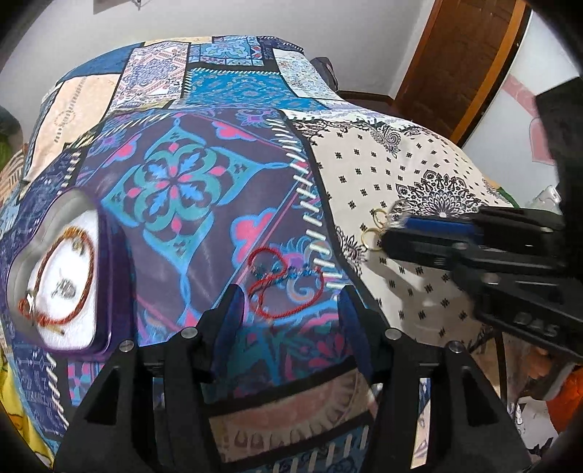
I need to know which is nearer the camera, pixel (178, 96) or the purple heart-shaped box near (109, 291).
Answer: the purple heart-shaped box near (109, 291)
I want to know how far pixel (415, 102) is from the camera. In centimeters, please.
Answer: 148.2 centimeters
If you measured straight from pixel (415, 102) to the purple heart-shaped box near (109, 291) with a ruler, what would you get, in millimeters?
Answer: 2168 millimeters
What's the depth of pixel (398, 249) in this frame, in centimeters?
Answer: 11.9 centimeters
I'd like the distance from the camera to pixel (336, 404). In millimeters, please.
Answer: 90 millimeters
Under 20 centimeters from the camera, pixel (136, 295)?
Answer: yes
